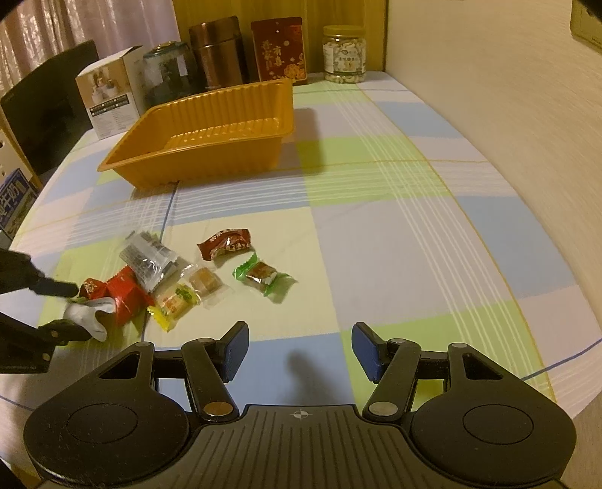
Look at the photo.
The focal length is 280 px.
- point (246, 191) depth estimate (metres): 0.326
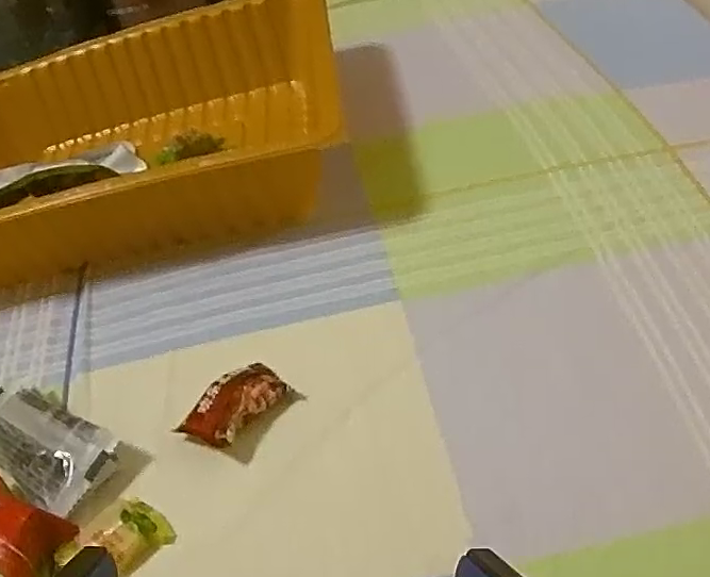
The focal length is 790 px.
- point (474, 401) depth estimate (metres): 0.330
